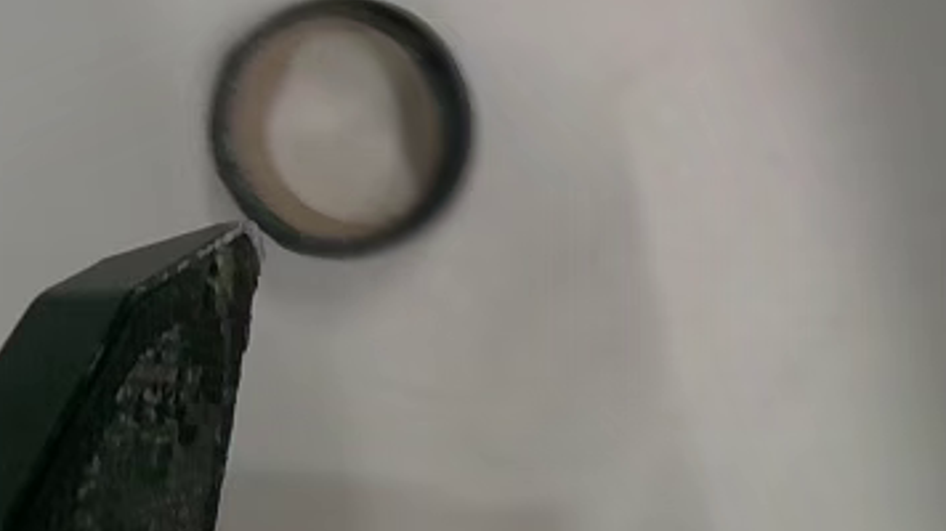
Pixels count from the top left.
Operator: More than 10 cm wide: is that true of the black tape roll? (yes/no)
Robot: no
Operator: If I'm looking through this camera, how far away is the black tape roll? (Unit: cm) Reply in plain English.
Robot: It's 15.9 cm away.
